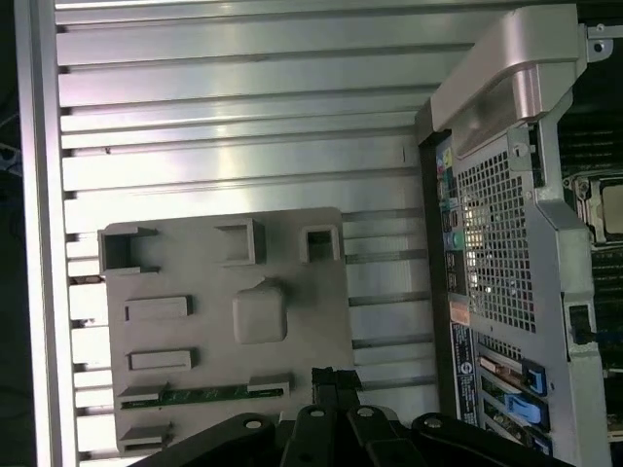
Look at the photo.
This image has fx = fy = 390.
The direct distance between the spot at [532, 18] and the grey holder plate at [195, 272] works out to 30.3 centimetres.
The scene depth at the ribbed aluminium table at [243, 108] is 36.4 centimetres.
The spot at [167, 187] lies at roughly 35.9 centimetres from the camera.
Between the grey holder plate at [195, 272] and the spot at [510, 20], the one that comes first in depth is the spot at [510, 20].
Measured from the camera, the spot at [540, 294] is 21.2 centimetres away.
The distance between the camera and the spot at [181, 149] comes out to 36.0 centimetres.
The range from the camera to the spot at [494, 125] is 24.3 centimetres.
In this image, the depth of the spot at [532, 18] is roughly 20.0 centimetres.
